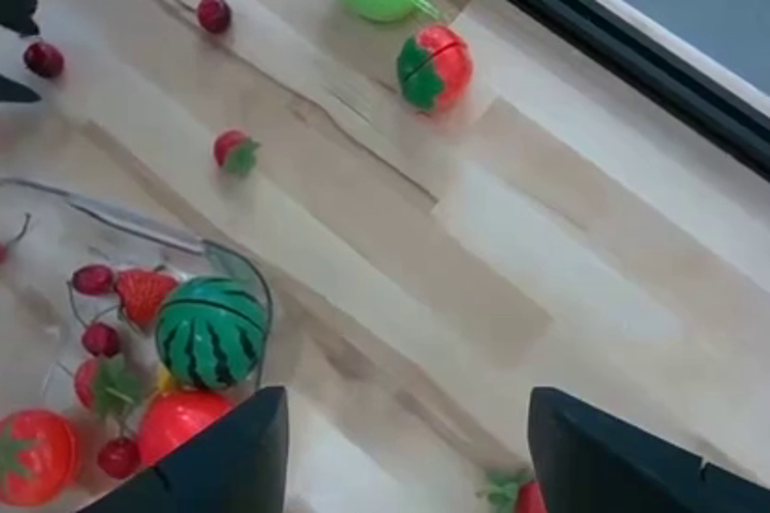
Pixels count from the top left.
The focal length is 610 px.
For lining up with the round striped green melon, which lateral direction is correct for the gripper?
=> Left.
To back the gripper away from the tomato seen at x=28, y=443 along the image's horizontal axis, should it move left or right?
=> Right.
Would the gripper's fingertips need to travel more than 0.6m in a straight line to reach the red cherry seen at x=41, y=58?
=> No.
Is the strawberry seen at x=144, y=287 sitting left or right of the tomato seen at x=28, y=443 in the photo?
=> Right.
In image coordinates, must the red cherry move up or down to reach the round striped green melon?
=> Down.
